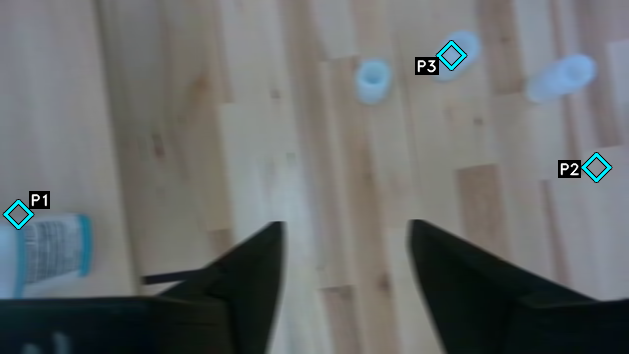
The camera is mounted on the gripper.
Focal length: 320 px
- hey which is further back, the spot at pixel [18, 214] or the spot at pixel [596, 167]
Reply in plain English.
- That would be the spot at pixel [596, 167].
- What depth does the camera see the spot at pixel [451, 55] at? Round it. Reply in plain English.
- Approximately 30 cm.
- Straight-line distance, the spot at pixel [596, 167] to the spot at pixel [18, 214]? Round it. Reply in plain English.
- I'd say 55 cm.
